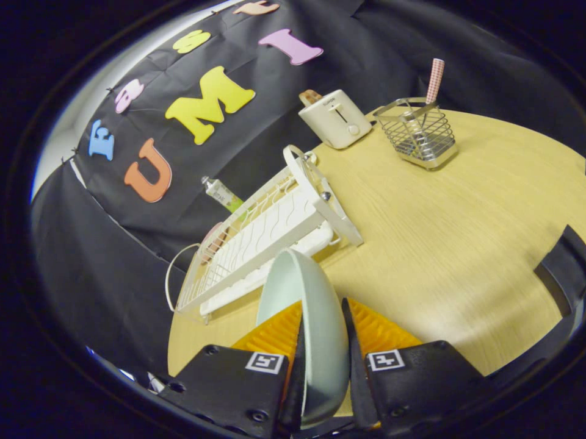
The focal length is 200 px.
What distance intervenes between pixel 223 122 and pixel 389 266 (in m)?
0.84

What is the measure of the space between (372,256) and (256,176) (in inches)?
28.99

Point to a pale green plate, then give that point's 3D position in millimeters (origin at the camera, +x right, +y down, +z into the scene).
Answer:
[321,325], at (12, 60, 83)

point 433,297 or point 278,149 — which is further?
point 278,149

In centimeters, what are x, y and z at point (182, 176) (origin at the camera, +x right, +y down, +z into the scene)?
(-53.6, -23.2, 80.5)

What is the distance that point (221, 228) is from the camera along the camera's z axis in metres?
0.50

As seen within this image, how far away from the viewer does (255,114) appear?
27.17 inches

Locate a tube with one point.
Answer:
(223, 195)

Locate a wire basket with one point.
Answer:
[420,131]

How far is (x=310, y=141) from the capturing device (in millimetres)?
762

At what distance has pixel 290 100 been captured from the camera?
66.0 cm

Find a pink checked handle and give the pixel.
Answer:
[434, 79]

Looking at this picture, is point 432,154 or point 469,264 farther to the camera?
point 432,154

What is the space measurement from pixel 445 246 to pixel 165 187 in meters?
1.06

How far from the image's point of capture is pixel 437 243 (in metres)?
0.15

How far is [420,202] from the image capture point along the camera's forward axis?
0.20 metres

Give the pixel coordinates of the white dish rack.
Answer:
(270, 235)

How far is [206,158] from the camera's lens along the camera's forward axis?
0.78 meters

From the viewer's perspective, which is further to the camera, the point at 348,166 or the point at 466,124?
the point at 348,166

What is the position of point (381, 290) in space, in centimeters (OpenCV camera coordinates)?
(8.1, 7.8, 16.1)

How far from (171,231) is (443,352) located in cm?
116.5

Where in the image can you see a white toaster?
[336, 117]

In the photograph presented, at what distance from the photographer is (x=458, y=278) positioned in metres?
0.11
